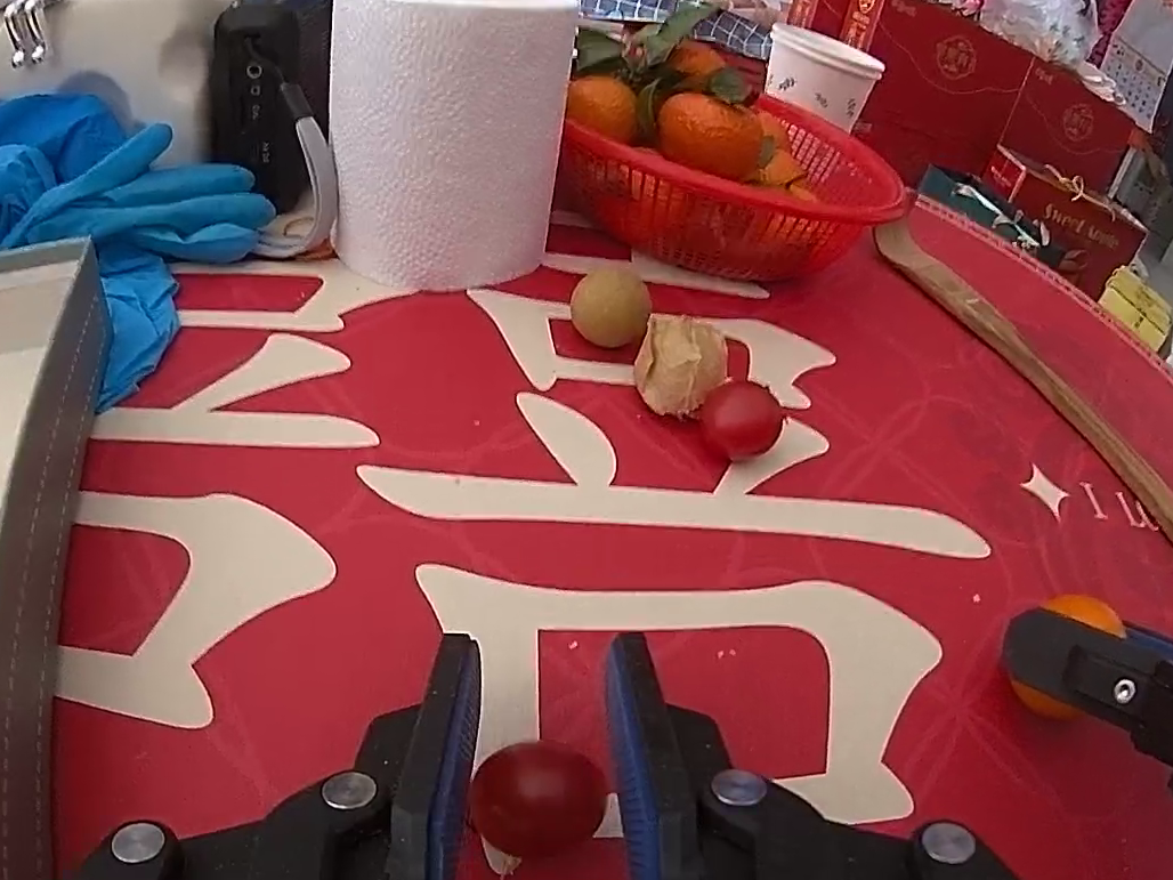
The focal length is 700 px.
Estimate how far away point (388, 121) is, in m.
0.187
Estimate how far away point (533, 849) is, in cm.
11.0
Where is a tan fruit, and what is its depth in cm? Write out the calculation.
Position in the image: (611, 309)
Endpoints: (606, 265), (615, 349)
Size in the image = √((615 − 606)² + (349 − 265)²) = 84 px
Physical size ≈ 2.6 cm
Distance from the camera = focal length × physical size ÷ size in the image = 700 × 2.6 ÷ 84 = 21.7 cm
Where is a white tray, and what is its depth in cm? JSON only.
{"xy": [38, 501], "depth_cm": 12.0}
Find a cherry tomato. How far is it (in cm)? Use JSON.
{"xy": [536, 800], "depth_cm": 10.6}
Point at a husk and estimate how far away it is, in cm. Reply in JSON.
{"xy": [679, 366], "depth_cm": 18.9}
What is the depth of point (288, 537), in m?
0.156
